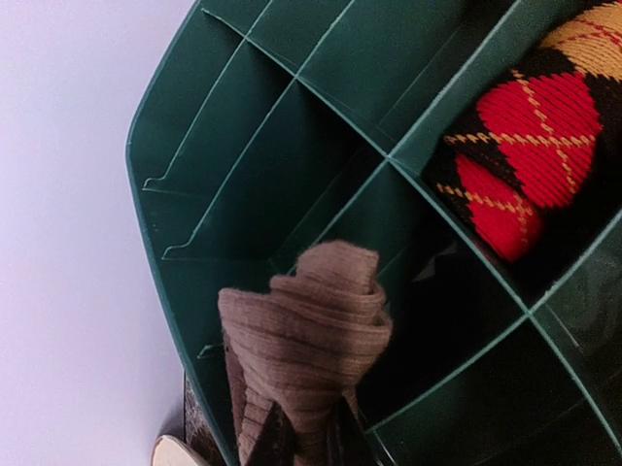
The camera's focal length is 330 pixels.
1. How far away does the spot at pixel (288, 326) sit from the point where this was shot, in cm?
Roughly 8.2 centimetres from the viewpoint.
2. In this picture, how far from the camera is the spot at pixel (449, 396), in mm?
The depth is 132 millimetres.
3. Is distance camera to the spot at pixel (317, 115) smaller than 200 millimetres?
Yes.
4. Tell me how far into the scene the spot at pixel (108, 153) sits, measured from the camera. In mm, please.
Around 254 millimetres.
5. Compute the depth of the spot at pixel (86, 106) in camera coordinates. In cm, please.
Maybe 23.4 centimetres.
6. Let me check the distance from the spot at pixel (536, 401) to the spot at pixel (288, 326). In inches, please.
Approximately 4.5 inches.
